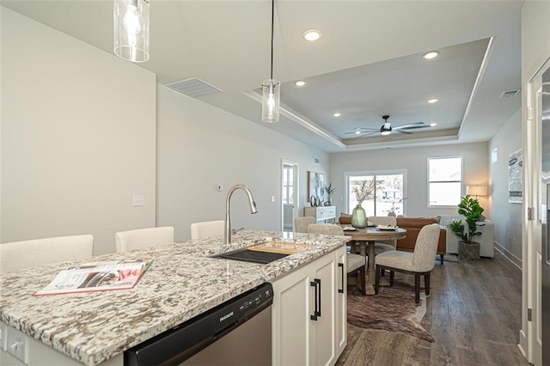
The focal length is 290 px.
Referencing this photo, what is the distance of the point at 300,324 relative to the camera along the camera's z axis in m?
1.51

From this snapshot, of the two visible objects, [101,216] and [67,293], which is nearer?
[67,293]

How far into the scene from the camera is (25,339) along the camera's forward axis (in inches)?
31.5

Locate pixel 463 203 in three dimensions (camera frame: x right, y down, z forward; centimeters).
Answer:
(417, 45, 638)

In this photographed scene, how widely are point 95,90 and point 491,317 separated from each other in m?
4.58

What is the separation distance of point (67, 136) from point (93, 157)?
289mm

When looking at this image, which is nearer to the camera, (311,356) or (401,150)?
(311,356)

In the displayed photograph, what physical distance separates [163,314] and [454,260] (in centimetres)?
589

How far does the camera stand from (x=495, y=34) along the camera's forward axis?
2.57 m

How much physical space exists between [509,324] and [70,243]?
12.3 ft

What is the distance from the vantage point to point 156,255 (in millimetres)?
1605

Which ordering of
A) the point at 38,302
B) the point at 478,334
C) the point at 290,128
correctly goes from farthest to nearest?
the point at 290,128 → the point at 478,334 → the point at 38,302

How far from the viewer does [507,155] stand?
18.2 feet

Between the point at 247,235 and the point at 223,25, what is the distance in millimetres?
1818

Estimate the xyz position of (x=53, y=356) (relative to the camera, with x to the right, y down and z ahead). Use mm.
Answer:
(-552, 434, 720)

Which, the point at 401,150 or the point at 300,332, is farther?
the point at 401,150

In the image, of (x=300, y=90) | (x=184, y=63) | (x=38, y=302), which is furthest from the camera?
(x=300, y=90)

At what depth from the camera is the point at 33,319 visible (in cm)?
78

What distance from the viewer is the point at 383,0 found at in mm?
2137

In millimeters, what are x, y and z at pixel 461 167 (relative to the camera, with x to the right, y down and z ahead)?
(5197, -418, 8023)

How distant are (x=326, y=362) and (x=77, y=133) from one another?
2.89 metres

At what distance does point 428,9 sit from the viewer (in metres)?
2.22

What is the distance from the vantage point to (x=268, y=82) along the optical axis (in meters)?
2.50
